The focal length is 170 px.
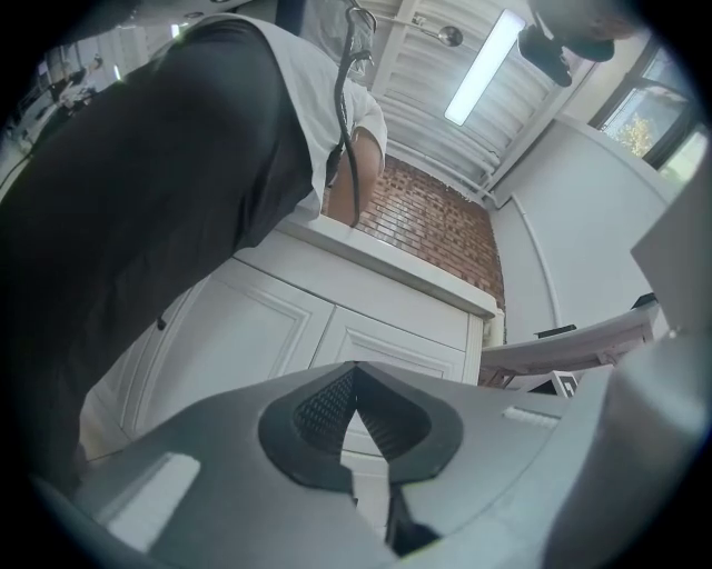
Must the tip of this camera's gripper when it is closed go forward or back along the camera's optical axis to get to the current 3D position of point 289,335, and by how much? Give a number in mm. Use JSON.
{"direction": "forward", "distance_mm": 145}

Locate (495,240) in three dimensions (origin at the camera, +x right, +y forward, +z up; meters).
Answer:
(1.503, 1.479, 0.450)

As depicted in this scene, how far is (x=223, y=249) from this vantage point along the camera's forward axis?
18.0 cm

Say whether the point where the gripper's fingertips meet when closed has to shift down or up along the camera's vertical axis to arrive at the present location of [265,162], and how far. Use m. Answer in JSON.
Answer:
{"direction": "up", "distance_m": 0.180}

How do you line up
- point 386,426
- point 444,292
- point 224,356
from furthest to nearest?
point 444,292 → point 224,356 → point 386,426

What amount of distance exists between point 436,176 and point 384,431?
7.468ft

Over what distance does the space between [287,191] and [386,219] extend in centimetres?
105.4

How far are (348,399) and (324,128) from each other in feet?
0.97

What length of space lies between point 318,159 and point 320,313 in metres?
0.24

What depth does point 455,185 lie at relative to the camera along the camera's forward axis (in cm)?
170.2

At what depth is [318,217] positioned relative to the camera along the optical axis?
31.2 cm

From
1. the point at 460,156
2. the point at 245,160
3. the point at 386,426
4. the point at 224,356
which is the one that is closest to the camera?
the point at 386,426

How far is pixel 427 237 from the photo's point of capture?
118.9cm

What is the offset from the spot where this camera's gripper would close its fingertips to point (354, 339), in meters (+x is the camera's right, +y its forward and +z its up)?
(-0.011, 0.164, -0.043)

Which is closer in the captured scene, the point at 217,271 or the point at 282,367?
the point at 282,367

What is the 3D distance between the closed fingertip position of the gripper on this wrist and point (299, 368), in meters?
0.18

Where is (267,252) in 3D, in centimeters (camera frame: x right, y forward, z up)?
(-17.1, 30.1, 5.7)

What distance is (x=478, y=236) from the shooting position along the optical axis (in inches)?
55.35

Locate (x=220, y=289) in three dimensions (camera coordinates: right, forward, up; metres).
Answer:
(-0.244, 0.255, -0.013)

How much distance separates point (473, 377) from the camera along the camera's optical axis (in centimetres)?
29.0

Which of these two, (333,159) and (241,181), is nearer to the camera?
(241,181)

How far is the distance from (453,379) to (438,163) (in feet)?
7.07

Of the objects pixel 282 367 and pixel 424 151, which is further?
pixel 424 151

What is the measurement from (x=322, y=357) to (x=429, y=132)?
90.65 inches

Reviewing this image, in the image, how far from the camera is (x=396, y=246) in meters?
1.07

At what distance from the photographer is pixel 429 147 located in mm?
1547

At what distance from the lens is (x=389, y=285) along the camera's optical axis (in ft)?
1.09
